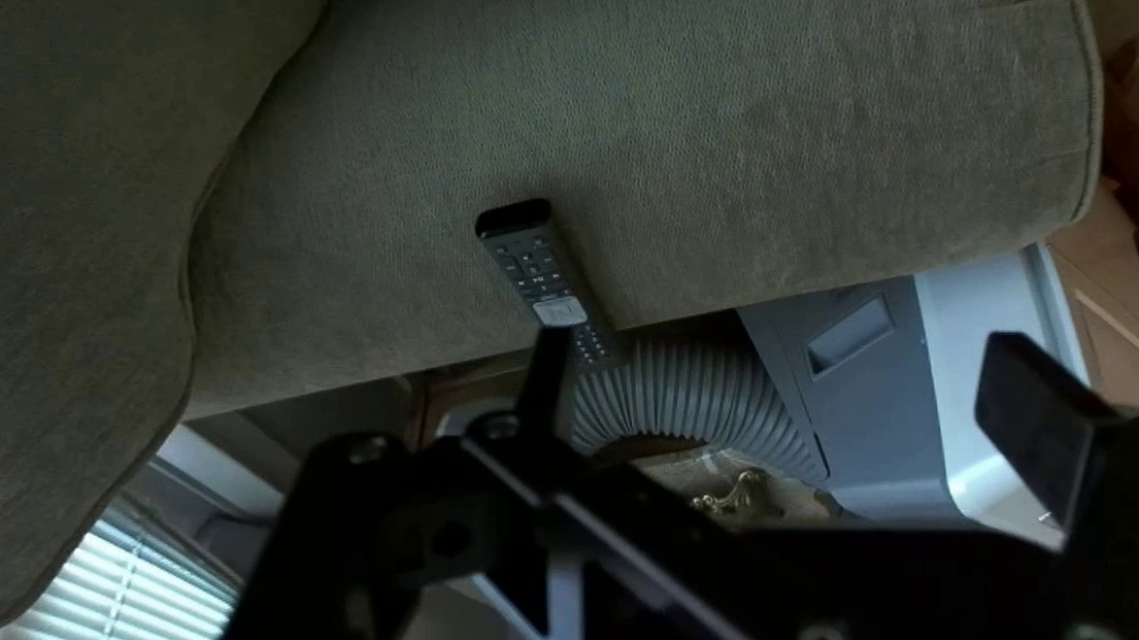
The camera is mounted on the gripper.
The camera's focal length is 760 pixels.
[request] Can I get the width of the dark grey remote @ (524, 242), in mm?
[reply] about 43 millimeters
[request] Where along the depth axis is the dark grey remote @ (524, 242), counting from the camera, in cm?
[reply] about 49.3 centimeters
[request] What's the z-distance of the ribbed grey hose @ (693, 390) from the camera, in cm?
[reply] about 82.9 centimeters
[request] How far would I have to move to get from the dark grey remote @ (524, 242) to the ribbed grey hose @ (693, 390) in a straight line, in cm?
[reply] about 39.2 centimeters
